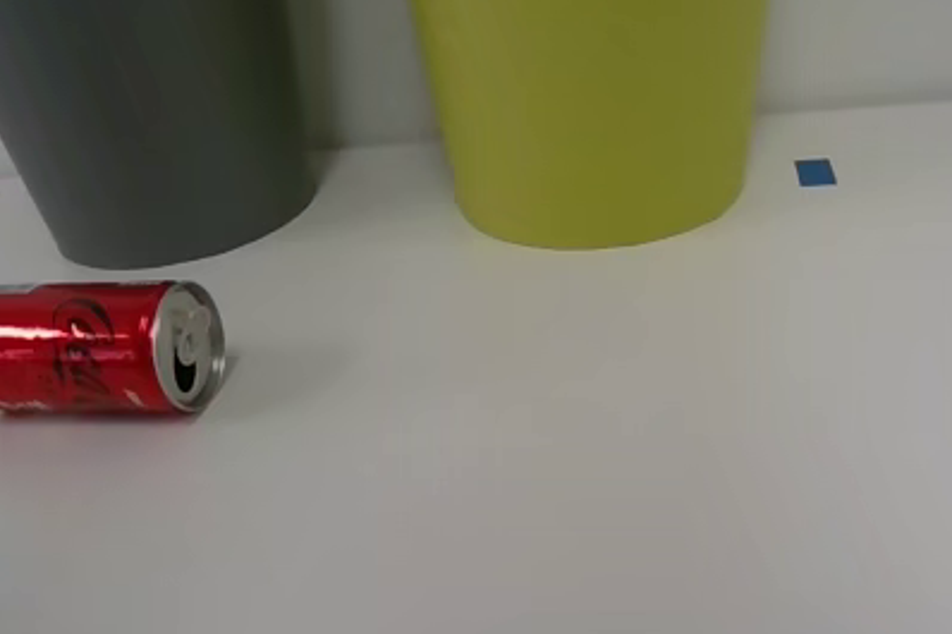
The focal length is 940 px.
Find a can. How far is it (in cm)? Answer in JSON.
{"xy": [82, 348], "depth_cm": 36.1}
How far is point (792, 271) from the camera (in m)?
0.425
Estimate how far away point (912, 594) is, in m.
0.265
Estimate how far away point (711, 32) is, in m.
0.409
